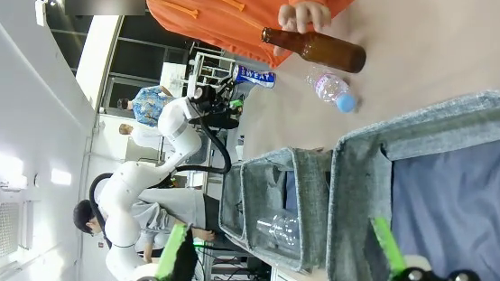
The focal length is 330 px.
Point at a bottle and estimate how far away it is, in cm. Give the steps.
Position in the image: (320, 49)
Edge pixels: (310, 60), (318, 32)
Apparent span = √((318 − 310)² + (60 − 32)²) = 29 px
Actual span ≈ 5.1 cm
Depth = focal length × actual span ÷ apparent span = 330 × 5.1 ÷ 29 = 58.0 cm
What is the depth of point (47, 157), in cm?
335.9
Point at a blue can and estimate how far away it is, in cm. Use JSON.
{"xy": [264, 79], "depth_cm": 103.3}
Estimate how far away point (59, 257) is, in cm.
385.2
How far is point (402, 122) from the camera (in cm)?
35.0
